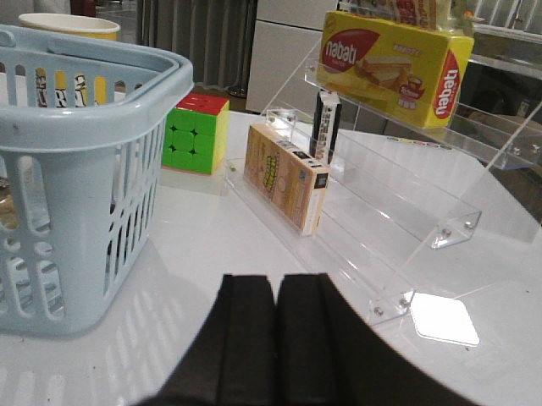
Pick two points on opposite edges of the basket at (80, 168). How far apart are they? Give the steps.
Physical span ≈ 25.2 cm
Edges: (96, 40), (96, 322)
Span in the image = 322 − 40 = 282 px
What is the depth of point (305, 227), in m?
0.476
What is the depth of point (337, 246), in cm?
48.0
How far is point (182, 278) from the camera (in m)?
0.394
